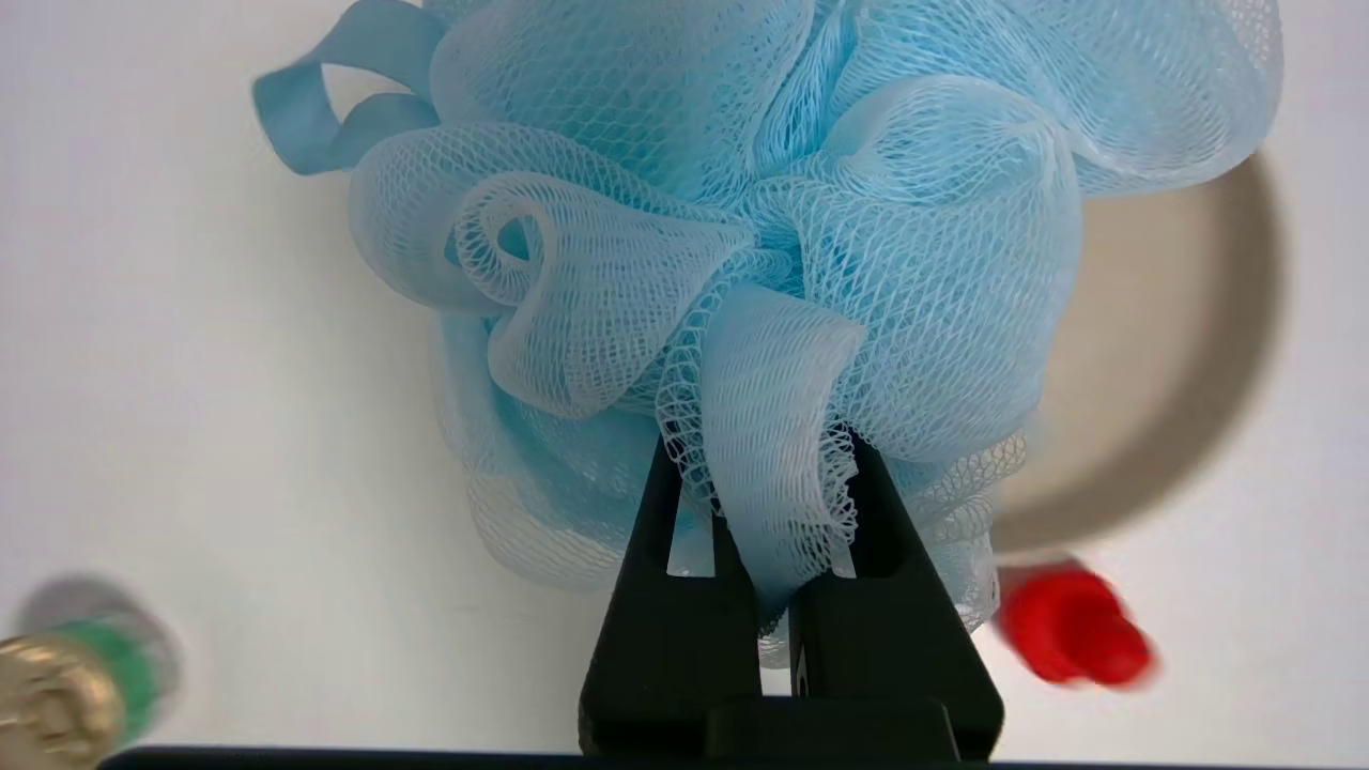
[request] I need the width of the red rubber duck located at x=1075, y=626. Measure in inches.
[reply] 1.8 inches
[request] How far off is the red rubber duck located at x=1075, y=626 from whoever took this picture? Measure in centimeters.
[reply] 26.5 centimeters
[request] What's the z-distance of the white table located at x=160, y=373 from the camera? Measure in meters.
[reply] 0.310 meters
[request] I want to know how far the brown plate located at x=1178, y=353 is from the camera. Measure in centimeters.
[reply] 29.0 centimeters
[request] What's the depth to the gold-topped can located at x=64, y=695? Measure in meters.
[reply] 0.277 meters
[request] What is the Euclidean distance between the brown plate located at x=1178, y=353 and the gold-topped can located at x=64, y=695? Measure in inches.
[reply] 18.7 inches
